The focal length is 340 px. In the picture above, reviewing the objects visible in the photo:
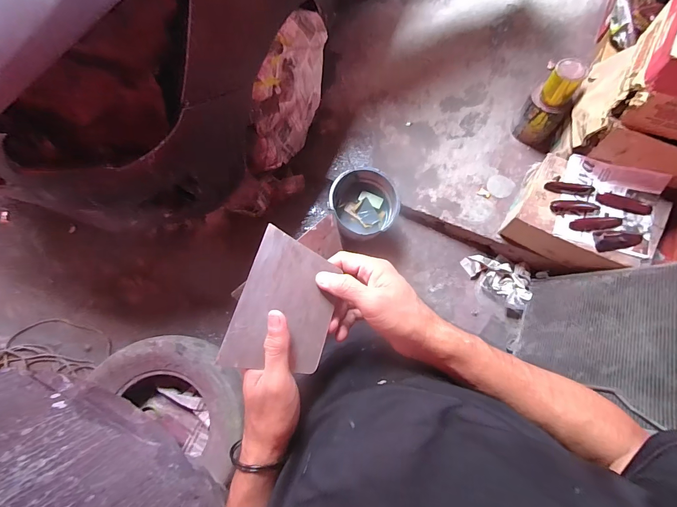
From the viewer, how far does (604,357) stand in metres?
0.94

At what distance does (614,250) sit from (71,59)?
159.0 centimetres

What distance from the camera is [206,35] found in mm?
783

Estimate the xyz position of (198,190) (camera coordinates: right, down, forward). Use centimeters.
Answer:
(-46.0, -20.7, 112.1)

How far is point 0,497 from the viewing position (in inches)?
29.98

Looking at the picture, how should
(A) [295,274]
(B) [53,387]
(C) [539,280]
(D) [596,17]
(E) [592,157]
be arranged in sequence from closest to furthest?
(A) [295,274], (B) [53,387], (E) [592,157], (C) [539,280], (D) [596,17]

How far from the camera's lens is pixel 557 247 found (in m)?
1.21

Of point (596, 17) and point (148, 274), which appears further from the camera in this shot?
point (596, 17)

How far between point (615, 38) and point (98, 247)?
224.8 centimetres

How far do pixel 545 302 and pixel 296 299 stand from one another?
1.19 meters

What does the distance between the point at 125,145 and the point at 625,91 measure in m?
1.45

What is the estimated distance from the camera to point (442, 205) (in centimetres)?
141.7

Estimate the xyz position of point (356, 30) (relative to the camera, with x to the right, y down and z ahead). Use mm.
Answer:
(91, -1107, 1690)

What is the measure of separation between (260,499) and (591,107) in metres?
1.44

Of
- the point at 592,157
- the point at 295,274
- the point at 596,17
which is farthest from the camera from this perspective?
the point at 596,17

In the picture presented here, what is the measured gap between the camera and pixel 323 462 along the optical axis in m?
0.30

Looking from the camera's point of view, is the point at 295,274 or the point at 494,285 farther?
the point at 494,285

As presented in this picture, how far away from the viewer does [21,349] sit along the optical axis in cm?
122.6

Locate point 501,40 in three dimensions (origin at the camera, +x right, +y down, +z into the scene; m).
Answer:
(0.776, -1.012, 1.616)

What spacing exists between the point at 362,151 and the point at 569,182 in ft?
2.67

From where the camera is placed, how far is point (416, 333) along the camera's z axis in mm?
332

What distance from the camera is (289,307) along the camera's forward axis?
351 millimetres
